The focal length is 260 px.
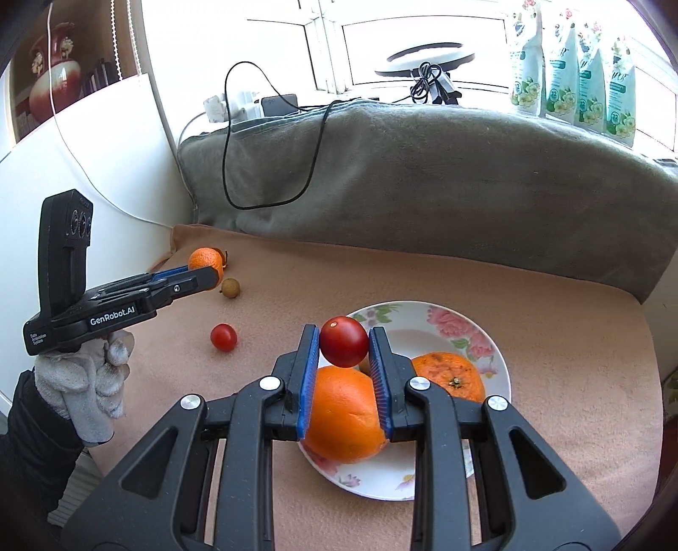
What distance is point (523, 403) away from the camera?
16.6cm

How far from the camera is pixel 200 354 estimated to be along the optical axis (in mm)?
275

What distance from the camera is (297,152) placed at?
0.296m

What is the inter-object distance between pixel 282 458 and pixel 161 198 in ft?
1.653

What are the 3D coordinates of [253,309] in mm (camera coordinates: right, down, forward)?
(-112, 54, 320)

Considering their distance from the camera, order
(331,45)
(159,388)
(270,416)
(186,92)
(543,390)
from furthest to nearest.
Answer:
(331,45) > (186,92) > (159,388) > (543,390) > (270,416)

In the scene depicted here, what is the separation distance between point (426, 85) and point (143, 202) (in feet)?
1.718

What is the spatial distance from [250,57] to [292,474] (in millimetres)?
917

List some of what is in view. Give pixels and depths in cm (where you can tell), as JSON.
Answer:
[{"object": "plate", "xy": [487, 343], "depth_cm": 19.5}, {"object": "red tomato", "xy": [343, 341], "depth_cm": 11.4}, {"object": "white wall", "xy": [106, 169]}, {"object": "ring light", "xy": [428, 57]}]

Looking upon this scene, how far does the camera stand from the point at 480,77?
0.668 m

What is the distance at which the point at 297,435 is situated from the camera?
2.52 inches

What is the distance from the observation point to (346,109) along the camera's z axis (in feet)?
0.838

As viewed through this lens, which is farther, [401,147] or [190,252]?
[190,252]

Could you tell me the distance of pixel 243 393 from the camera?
7.1 centimetres

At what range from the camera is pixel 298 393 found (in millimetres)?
73

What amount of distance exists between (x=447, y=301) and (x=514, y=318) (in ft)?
0.263

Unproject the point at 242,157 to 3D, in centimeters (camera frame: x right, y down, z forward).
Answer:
(-13.8, -15.4, 32.6)

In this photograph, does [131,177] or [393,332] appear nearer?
[393,332]
